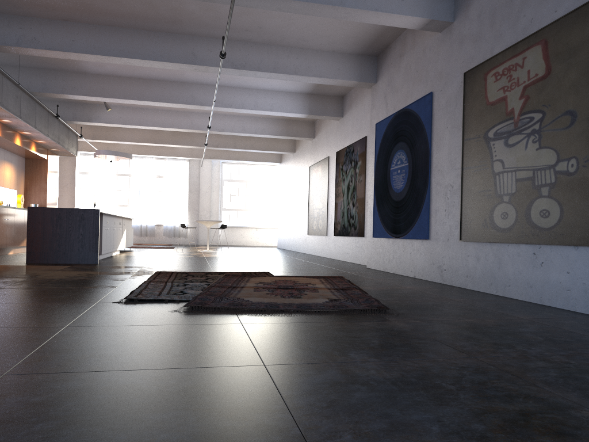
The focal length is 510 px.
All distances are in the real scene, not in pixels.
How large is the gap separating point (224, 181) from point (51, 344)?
20.9 metres

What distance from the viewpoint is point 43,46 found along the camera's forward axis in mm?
8177

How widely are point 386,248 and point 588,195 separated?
4.66 m

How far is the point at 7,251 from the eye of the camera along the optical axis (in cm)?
1106

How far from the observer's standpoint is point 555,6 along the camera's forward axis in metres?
4.84

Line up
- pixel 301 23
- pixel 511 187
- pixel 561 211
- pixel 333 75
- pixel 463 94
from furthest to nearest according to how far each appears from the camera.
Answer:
pixel 333 75, pixel 301 23, pixel 463 94, pixel 511 187, pixel 561 211

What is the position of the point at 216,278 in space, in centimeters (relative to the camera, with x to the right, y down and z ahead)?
(-127, 59, 648)

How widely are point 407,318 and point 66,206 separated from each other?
18.0 meters

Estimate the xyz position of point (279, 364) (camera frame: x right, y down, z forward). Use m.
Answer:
(-0.17, 0.63, 2.42)

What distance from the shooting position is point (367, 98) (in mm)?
10663

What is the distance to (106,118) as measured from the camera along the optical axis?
1383cm

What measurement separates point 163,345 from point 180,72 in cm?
917

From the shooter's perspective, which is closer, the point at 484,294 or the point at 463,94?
the point at 484,294

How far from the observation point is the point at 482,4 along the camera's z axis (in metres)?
6.08

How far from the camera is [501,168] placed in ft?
18.4

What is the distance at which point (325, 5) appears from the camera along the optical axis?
6338 mm

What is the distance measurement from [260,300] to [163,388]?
8.05 ft

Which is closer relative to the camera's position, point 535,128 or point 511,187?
point 535,128

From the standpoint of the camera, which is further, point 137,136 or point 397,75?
point 137,136

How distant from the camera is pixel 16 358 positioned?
241 cm

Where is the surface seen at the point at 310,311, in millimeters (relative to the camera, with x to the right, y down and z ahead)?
(-47, 638, 4119)

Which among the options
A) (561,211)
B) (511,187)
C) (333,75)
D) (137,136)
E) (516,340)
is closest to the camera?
(516,340)

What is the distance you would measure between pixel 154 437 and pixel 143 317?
7.18 ft
